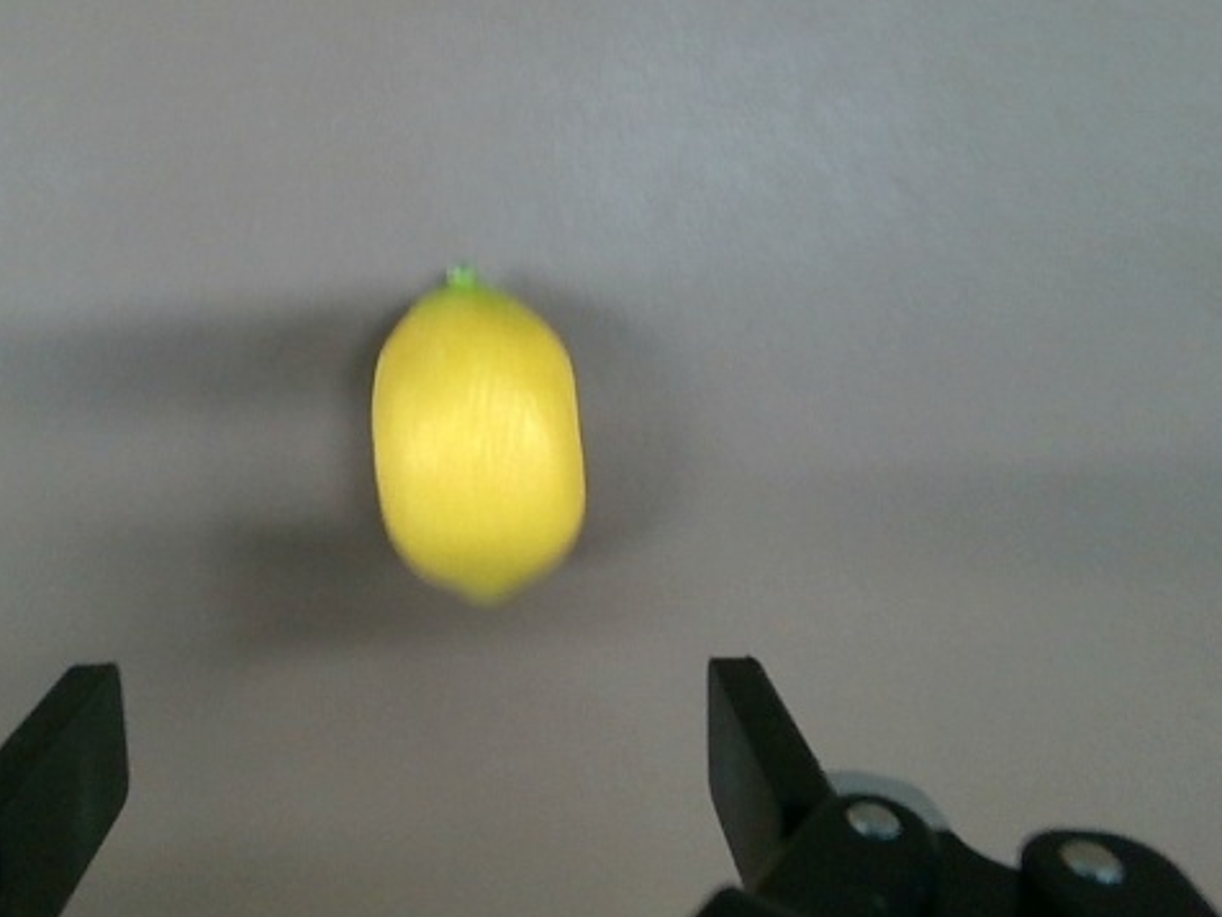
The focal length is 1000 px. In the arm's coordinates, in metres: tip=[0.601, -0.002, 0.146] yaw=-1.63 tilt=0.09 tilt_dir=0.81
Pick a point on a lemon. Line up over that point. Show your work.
Lemon: at (481, 463)
Spot straight below the gripper: (462, 530)
Error right in the picture ≈ 0.005 m
Error up in the picture ≈ 0.017 m
Picture right, in the arm's axes = (cos(yaw), sin(yaw)) = (cos(-1.63), sin(-1.63)) = (-0.059, -0.998)
Picture up, in the arm's axes = (-sin(yaw), cos(yaw)) = (0.998, -0.059)
Move = error right * picture right + error up * picture up = 0.005 * (-0.059, -0.998) + 0.017 * (0.998, -0.059) = (0.017, -0.006) m
New position = tip + move = (0.601, -0.002) + (0.017, -0.006) = (0.618, -0.008) m
Length of the move = sqrt(0.017^2 + (-0.006)^2) = 0.018 m
Lined up to begin with (within 0.02 m)? 0.018 < 0.02, so yes
